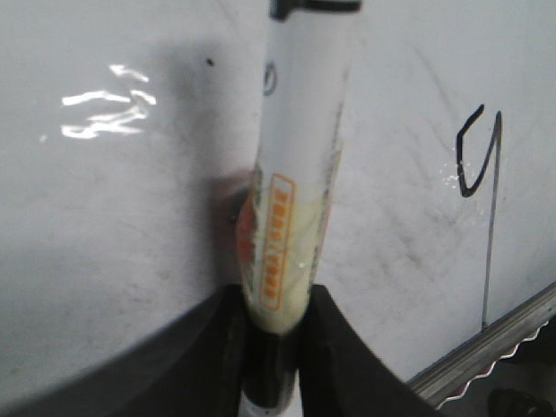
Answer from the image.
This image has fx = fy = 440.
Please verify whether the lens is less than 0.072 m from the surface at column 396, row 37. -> no
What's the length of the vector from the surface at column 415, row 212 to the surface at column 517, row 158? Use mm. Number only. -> 63
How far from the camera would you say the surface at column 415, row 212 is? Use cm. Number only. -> 16.2
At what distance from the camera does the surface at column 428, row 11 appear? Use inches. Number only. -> 5.2
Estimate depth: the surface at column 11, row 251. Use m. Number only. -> 0.091
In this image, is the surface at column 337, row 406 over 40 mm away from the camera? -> yes
